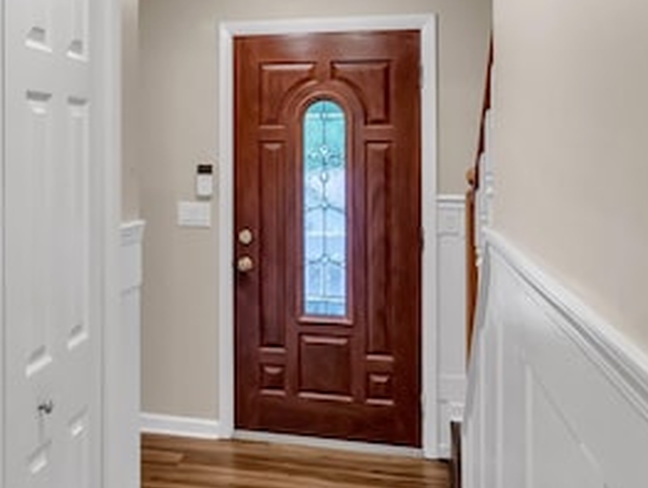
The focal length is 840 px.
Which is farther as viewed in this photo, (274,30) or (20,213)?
(274,30)

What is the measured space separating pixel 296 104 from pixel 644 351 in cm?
336

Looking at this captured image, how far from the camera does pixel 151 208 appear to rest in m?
4.30

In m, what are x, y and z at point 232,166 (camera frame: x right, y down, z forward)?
(-0.47, -0.40, 4.26)

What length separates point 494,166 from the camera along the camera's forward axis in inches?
96.4

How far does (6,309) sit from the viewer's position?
1.58m

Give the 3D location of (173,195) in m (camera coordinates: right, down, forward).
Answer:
(-0.78, -0.25, 4.29)

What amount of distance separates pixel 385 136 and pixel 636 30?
3.20 m

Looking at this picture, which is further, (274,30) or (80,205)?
(274,30)

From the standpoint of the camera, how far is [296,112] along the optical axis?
4.22 meters

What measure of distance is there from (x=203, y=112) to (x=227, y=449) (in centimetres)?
169

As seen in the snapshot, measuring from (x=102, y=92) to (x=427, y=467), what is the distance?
8.98 ft

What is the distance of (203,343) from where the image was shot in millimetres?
4335

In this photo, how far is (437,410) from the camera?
425cm

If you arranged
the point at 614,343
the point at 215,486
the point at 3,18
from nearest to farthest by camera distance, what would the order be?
the point at 614,343
the point at 3,18
the point at 215,486

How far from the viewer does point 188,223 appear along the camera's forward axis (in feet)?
14.1

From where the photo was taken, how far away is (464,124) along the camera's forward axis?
13.7 ft

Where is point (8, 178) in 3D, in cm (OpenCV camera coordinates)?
(-62, -13, 157)

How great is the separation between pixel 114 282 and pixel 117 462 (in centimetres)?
49

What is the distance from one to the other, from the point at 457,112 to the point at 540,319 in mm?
2746

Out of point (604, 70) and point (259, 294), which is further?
point (259, 294)

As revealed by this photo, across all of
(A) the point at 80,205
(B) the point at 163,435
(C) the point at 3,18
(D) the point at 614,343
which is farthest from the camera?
(B) the point at 163,435

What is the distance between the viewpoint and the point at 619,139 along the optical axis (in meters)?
1.10
